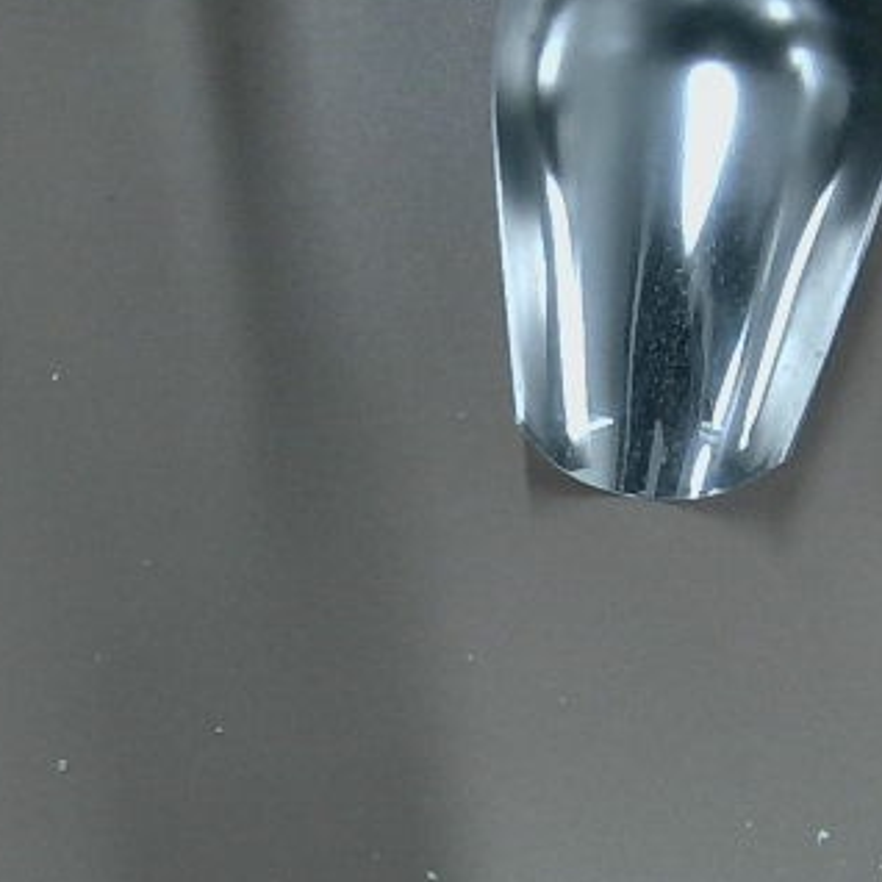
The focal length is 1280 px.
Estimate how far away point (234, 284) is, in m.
0.335
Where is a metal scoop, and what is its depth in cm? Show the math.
Location: (705, 90)
Opposite edges: (500, 217), (875, 217)
Span in the image = 875 - 500 = 375 px
Physical span ~ 8.8 cm
Distance = focal length * physical span / span in the image = 1280 * 8.8 / 375 = 30.0 cm
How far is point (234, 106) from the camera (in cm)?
33.5
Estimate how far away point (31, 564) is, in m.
0.339
